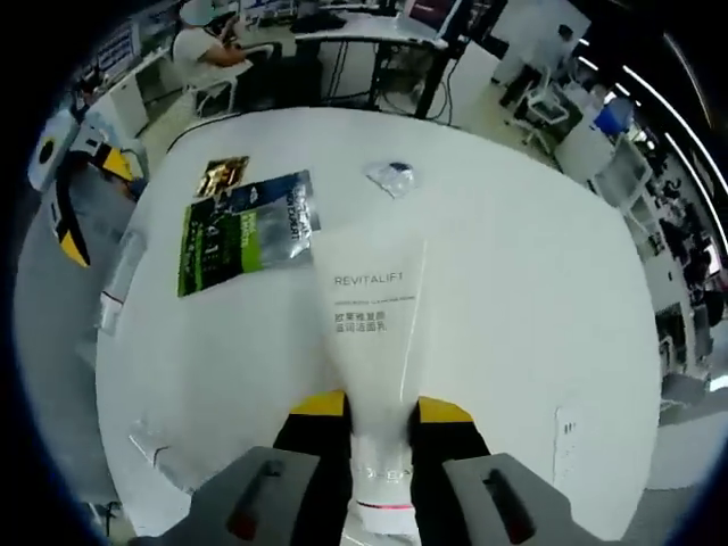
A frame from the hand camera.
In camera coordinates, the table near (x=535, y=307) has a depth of 0.242 metres.
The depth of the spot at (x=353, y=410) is 0.095 metres.
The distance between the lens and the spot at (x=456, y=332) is 0.213 metres.
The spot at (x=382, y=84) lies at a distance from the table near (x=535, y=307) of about 1.771 metres.
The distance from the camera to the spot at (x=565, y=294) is 0.263 metres.
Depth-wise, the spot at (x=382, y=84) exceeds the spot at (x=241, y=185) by 1.035 metres.
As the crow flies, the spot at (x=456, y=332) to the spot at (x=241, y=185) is 0.278 metres.
